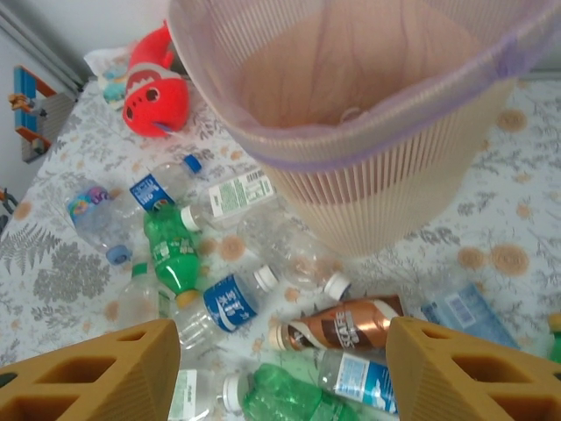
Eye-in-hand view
(1) Sweeping across the picture rightward, which of the brown bottle near <357, 324> or the yellow cap near <186, 297> gets touched first?
Solution: The yellow cap
(2) If the image were rotated 90 degrees clockwise, would the green bottle near <172, 243> be below or above the brown bottle near <357, 324>?
Solution: Above
(3) A vertical line starts at the photo's centre and slides sideways. To reach a side edge without ever crossing the yellow cap near <186, 297>, which way should it slide, left or right?
Solution: Right
(4) Treated as a south-up map, would the green bottle near <172, 243> lie to the south of the brown bottle near <357, 324>?
Solution: Yes
